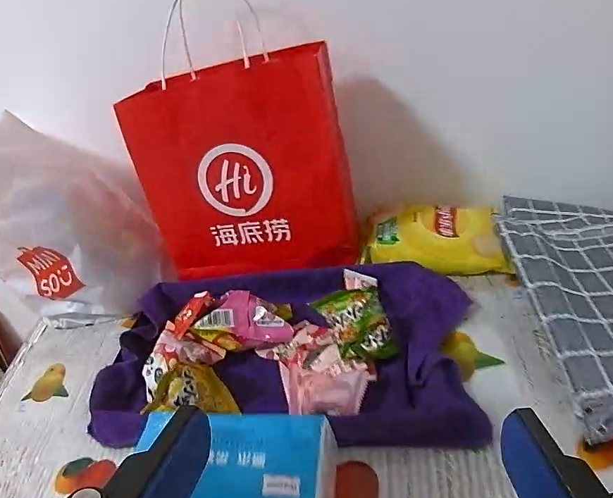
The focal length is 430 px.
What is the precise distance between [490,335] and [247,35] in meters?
0.448

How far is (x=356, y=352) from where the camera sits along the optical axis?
0.370 m

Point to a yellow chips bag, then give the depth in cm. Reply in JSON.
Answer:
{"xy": [440, 237], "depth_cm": 49.7}

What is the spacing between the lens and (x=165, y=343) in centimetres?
41.1

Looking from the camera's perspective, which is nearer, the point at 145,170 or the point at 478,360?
the point at 478,360

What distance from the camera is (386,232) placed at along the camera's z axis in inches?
20.00

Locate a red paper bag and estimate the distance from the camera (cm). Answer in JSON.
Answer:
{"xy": [242, 170], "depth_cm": 45.1}

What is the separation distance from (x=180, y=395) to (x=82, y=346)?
0.867 feet

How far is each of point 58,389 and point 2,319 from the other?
0.509 metres

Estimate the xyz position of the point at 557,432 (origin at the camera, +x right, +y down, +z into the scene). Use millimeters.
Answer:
(204, 148, 289)

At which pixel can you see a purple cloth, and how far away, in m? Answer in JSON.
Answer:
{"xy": [418, 403], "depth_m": 0.324}

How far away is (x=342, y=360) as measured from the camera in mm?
386

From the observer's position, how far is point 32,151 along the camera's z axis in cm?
43.7

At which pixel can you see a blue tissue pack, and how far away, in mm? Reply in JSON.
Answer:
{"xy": [263, 470], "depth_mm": 268}

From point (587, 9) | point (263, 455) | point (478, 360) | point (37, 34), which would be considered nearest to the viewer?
point (263, 455)

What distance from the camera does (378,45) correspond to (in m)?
0.487

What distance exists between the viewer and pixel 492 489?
26.9cm

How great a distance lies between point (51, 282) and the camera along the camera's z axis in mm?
514

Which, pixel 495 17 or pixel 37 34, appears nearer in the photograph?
pixel 495 17

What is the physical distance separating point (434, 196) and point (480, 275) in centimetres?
14.1

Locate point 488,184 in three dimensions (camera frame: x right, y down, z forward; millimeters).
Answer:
(249, -93, 560)
